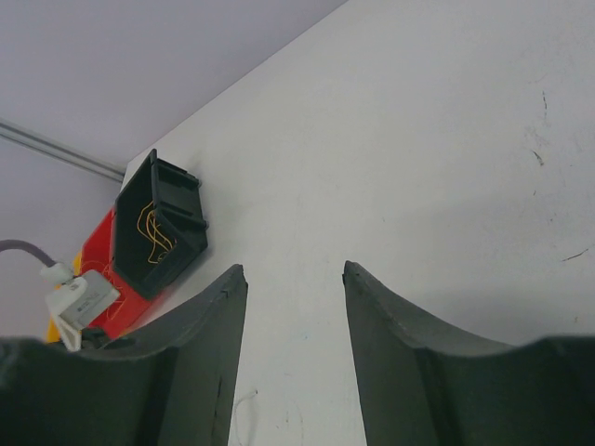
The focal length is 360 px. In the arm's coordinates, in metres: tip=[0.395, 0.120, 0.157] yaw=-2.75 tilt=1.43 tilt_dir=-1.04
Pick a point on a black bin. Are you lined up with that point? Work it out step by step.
Black bin: pixel (177, 200)
Spot straight below the gripper: (445, 327)
Gap right in the picture ~ -0.302 m
Gap up in the picture ~ 0.204 m
Picture right, in the arm's axes = (cos(yaw), sin(yaw)) = (cos(-2.75), sin(-2.75)) = (-0.924, -0.382)
Picture up, in the arm's axes = (-sin(yaw), cos(yaw)) = (0.382, -0.924)
Move = gap right * picture right + gap up * picture up = -0.302 * (-0.924, -0.382) + 0.204 * (0.382, -0.924) = (0.357, -0.073) m
New position = tip + move = (0.395, 0.120) + (0.357, -0.073) = (0.752, 0.047) m
Length of the move = sqrt(0.357**2 + (-0.073)**2) = 0.364 m
Lined up (within 0.02 m)? 0.364 >= 0.02, so no
